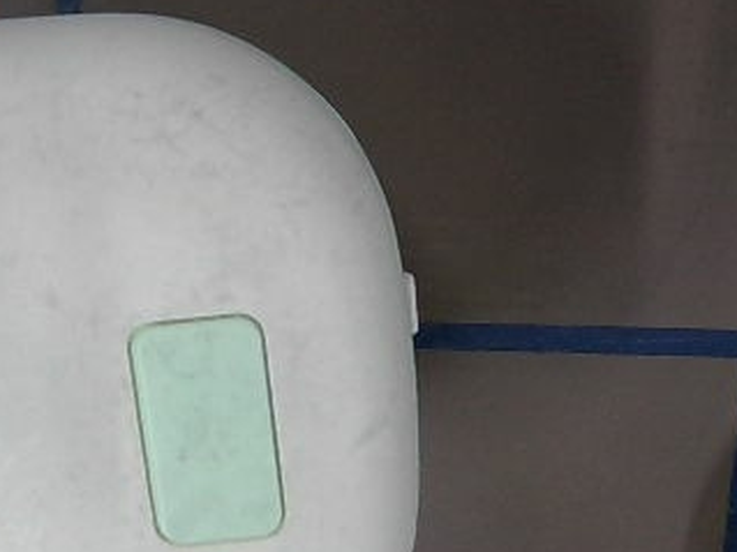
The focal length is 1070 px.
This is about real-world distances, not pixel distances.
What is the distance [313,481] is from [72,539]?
0.049m

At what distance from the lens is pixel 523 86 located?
1.218 feet

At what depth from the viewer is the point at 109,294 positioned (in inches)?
7.77

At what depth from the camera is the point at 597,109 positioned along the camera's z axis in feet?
1.222

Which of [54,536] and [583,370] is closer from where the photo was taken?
[54,536]

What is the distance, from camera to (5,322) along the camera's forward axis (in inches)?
7.79

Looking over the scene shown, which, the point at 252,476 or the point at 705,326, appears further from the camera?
the point at 705,326

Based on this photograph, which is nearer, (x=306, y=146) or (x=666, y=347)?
(x=306, y=146)

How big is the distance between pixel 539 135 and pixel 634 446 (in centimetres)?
11.8

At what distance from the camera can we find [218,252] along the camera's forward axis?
198 mm

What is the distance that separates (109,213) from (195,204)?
0.016m

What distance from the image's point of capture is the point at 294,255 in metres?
0.201

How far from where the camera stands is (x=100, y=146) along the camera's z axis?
0.196 m

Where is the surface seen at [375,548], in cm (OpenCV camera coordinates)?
(0.1, 5.5, 21.3)

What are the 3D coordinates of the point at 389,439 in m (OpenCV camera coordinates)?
(0.004, 0.033, 0.211)

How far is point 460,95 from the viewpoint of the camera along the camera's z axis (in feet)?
1.220

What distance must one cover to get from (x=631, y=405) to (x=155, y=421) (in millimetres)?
235

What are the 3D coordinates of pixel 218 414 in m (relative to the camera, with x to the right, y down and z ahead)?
(-0.028, 0.026, 0.199)

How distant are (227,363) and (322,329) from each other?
0.019 metres

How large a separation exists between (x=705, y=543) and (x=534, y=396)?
0.085 metres

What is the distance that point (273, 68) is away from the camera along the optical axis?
0.212 m
